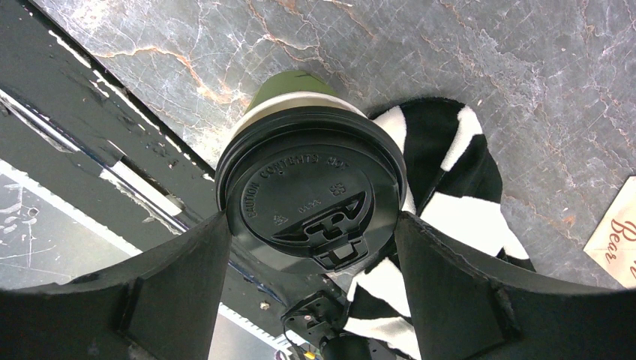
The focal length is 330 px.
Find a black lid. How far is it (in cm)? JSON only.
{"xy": [312, 169], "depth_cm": 13.4}
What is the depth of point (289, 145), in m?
0.13
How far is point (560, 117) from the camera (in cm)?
30.1
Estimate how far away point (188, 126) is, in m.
0.27
